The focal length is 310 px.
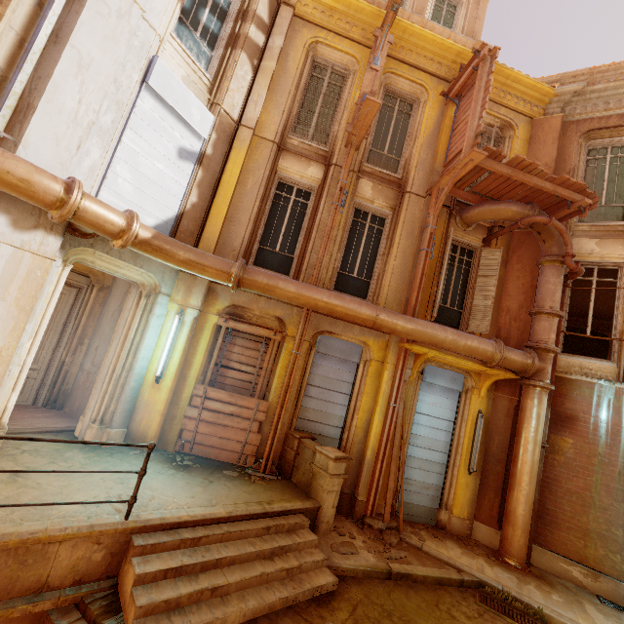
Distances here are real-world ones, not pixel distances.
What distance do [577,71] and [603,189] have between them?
6.95 meters

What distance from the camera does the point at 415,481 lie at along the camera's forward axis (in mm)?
8000

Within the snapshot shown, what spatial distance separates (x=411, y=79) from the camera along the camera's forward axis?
30.1 feet

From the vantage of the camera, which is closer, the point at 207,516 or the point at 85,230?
the point at 207,516

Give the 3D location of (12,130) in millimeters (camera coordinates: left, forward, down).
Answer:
(4422, 4602, -2682)

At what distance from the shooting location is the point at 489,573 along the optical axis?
20.7 feet

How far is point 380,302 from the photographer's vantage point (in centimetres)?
827

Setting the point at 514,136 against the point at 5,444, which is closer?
the point at 5,444

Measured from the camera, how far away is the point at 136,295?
6.70 meters

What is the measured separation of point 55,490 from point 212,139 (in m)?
7.32

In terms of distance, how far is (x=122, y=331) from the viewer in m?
6.57

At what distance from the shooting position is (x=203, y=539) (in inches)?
176

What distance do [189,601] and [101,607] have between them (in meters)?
0.96

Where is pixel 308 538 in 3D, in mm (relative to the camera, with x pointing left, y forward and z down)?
(59, 5379, 3908)

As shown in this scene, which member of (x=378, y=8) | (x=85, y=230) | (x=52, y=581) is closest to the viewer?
(x=52, y=581)

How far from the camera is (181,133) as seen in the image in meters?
6.71

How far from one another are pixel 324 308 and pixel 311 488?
377 cm

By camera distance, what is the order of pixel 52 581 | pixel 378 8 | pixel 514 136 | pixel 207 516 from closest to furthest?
pixel 52 581
pixel 207 516
pixel 378 8
pixel 514 136

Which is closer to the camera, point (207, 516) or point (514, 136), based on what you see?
point (207, 516)

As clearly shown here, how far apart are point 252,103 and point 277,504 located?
918cm

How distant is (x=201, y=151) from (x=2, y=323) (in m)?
5.02

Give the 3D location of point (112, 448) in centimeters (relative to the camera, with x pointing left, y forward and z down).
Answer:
(400, 626, 273)

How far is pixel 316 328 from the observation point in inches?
305
